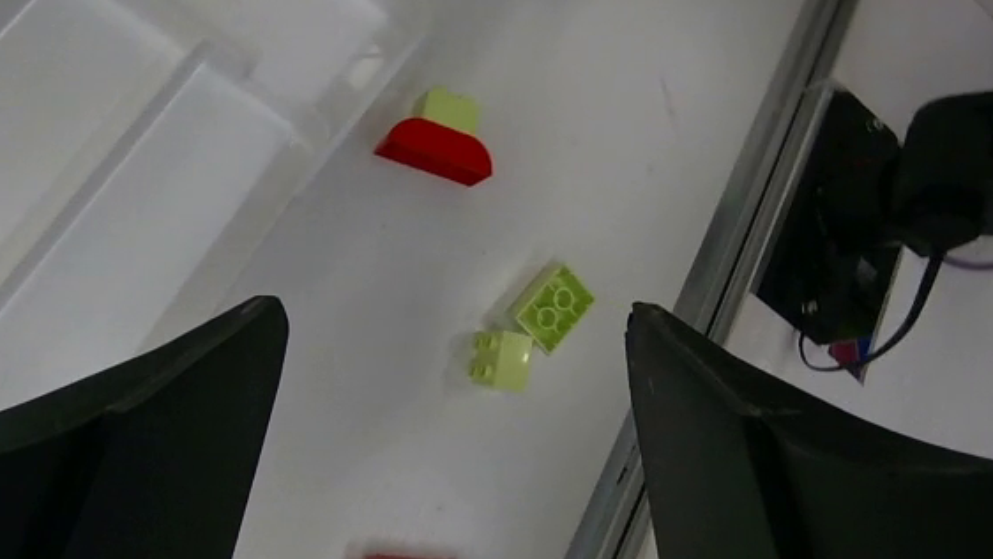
Query: To tow the white tray seen at (x=108, y=154) toward the nearer side edge of the picture, do you pull it right?
Result: No.
Query: Suppose a robot must pull the white tray seen at (x=108, y=154), not push it, so it ends up further off-centre in the image. Which side of the white tray seen at (x=108, y=154) should the gripper hold, right or left?
Result: Left.
